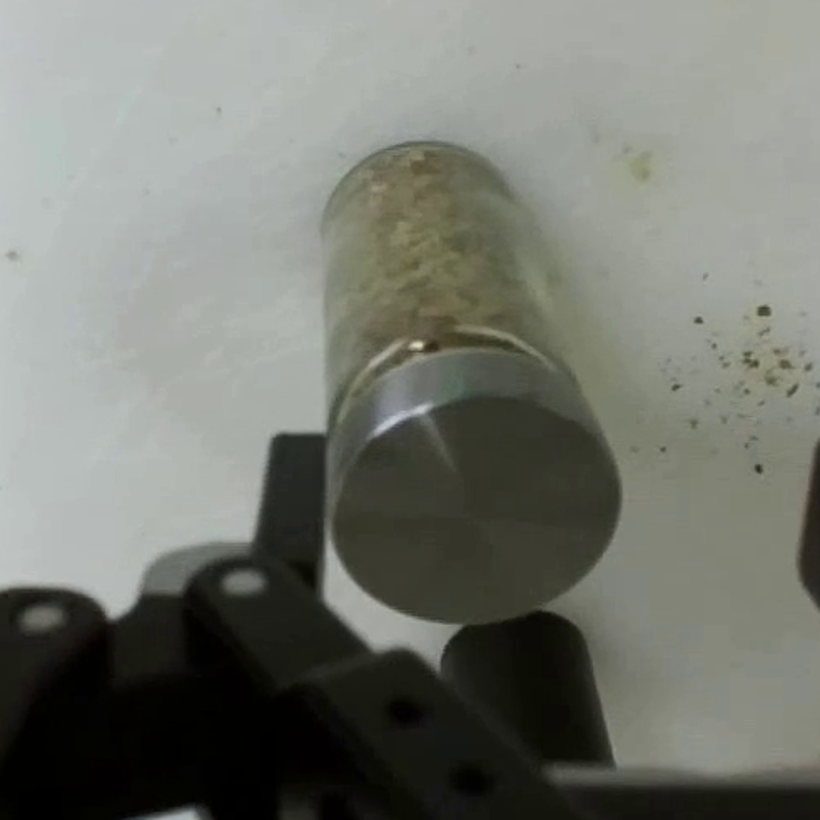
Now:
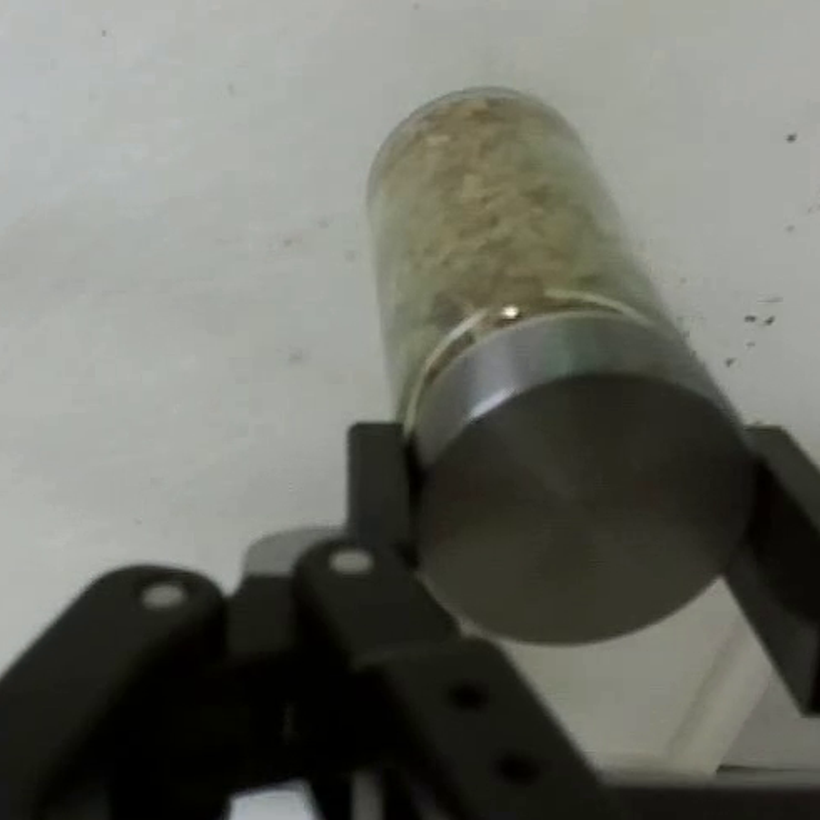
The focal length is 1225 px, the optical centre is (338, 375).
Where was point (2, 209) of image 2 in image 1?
[132, 277]
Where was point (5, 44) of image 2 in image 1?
[129, 126]
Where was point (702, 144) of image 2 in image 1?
[815, 180]
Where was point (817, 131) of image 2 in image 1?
out of view
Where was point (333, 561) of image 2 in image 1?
on the gripper
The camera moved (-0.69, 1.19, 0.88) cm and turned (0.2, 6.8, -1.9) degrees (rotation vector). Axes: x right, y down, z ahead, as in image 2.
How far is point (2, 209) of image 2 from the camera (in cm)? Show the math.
Same point in image 1: (132, 277)
Lens distortion: small
With the camera's turn undone = (132, 277) rotated by (-0.2, -6.8, 1.9) degrees = (-18, 269)
Disparity in y = 269 - 209 = 60 px
Pixels from centre = 269 - 375 = -106 px
Depth = (focal length * move down - pixels from centre * move ahead) / disparity = (1225 * 1.19 - (-106) * 0.88) / 60 = (1457.75 - (-93.28)) / 60 = 1551.03 / 60 = 25.9 cm
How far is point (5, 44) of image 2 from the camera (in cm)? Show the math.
Same point in image 1: (129, 126)
Lens distortion: small
With the camera's turn undone = (129, 126) rotated by (-0.2, -6.8, 1.9) degrees = (-16, 114)
Disparity in y = 114 - 44 = 70 px
Pixels from centre = 114 - 375 = -261 px
Depth = (focal length * move down - pixels from centre * move ahead) / disparity = (1225 * 1.19 - (-261) * 0.88) / 70 = (1457.75 - (-229.68)) / 70 = 1687.43 / 70 = 24.1 cm
